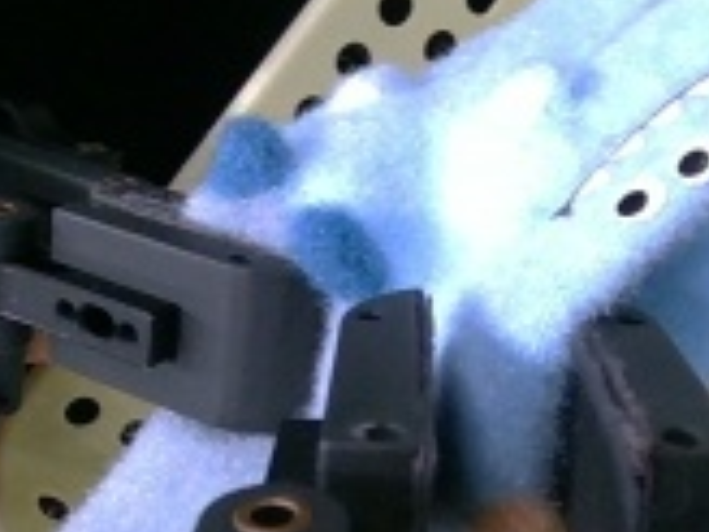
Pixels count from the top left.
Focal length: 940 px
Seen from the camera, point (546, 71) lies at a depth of 11.4 centimeters.
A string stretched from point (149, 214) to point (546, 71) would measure 5.8 centimeters.
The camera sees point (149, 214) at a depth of 13.4 centimeters.
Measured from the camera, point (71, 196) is 15.2 centimeters away.
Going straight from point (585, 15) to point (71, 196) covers 8.4 centimeters.
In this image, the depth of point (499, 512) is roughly 8.4 centimeters.
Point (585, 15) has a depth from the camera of 12.0 centimeters.
